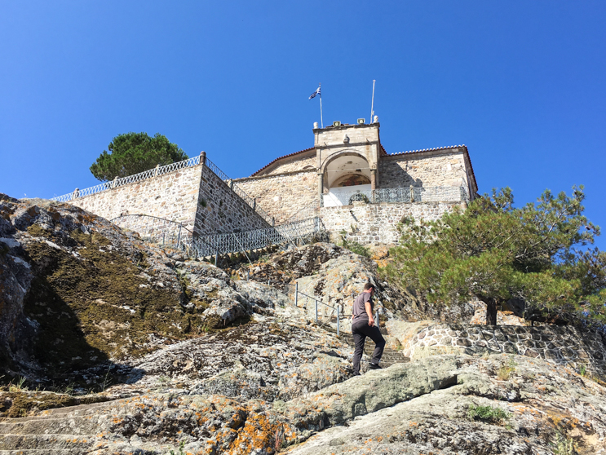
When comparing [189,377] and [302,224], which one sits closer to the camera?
[189,377]

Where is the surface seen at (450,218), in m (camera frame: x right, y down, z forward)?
(4.37, -0.28, 13.59)

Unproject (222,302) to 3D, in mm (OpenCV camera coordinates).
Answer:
(-1907, 1770, 11282)

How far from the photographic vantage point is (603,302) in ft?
36.5

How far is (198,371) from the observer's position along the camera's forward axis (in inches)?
306

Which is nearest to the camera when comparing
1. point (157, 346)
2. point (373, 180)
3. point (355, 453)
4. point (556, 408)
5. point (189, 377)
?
point (355, 453)

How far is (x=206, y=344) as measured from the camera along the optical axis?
345 inches

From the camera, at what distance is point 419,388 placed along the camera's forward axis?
6.91 m

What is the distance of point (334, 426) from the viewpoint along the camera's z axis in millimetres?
6015

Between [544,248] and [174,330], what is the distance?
32.4ft

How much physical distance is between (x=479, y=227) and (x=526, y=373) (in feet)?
19.5

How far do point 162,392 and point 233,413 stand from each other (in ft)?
4.53

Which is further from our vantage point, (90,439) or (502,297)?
(502,297)

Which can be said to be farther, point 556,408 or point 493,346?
point 493,346

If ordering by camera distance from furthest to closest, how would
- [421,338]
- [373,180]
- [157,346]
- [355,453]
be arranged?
[373,180], [421,338], [157,346], [355,453]

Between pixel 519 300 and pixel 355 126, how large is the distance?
16.4 metres

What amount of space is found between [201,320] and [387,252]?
13.3 metres

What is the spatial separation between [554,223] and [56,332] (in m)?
12.3

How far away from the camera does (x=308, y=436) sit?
18.5 ft

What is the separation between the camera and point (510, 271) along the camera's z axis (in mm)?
11159

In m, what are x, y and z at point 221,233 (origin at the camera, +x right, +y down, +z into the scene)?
(-3.71, 0.27, 21.64)

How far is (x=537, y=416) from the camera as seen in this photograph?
18.6ft

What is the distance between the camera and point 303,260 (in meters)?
18.8
